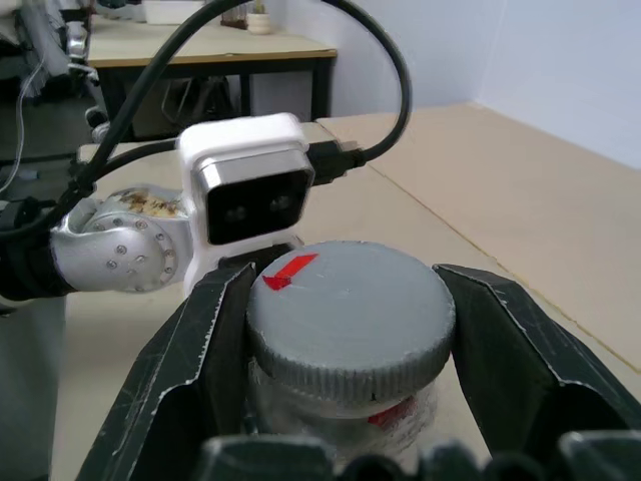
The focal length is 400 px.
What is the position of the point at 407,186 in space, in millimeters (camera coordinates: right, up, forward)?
(125, 72, 540)

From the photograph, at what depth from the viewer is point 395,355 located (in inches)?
3.00

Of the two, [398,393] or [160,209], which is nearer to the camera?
[398,393]

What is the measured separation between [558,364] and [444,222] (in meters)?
0.425

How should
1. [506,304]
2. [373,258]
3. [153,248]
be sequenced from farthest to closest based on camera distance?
[153,248], [373,258], [506,304]

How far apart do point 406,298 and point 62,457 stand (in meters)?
0.258

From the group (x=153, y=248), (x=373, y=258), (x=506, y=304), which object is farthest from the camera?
(x=153, y=248)

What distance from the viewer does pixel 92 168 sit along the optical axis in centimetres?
17.1

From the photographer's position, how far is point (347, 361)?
0.075 meters

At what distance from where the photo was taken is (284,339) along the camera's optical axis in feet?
0.264

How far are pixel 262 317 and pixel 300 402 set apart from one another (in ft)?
0.063

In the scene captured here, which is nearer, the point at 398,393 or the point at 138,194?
the point at 398,393

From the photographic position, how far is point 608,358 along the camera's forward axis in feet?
1.008

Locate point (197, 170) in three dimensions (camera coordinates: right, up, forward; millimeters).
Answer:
(-43, 25, 145)

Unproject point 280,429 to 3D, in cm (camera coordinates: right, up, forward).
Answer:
(-0.8, -4.4, 9.0)

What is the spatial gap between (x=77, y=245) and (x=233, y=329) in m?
0.186

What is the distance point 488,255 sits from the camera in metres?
0.417

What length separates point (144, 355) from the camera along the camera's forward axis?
0.063 meters

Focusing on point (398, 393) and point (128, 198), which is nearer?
point (398, 393)

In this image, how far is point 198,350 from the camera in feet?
0.205

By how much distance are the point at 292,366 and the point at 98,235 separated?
0.606ft

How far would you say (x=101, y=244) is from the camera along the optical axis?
218 mm

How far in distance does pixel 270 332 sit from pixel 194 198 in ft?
0.298
